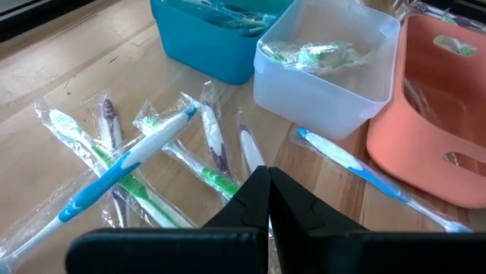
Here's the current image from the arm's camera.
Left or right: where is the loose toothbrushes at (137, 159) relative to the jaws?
Left.
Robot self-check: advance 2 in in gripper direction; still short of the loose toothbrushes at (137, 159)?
Yes.
